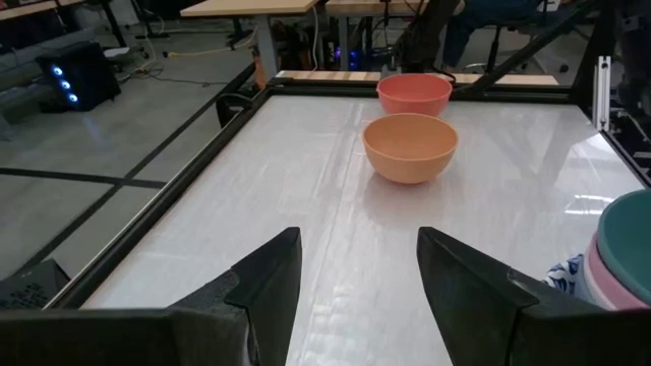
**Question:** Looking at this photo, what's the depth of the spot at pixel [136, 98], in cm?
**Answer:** 298.2

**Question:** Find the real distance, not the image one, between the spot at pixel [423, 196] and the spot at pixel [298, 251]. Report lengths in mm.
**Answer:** 440

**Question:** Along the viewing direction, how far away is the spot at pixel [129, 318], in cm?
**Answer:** 3.5

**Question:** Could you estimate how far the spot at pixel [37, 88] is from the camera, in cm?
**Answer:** 264.2

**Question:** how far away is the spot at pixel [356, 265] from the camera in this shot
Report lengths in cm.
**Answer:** 41.9

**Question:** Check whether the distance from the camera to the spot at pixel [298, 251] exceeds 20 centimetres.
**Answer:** no

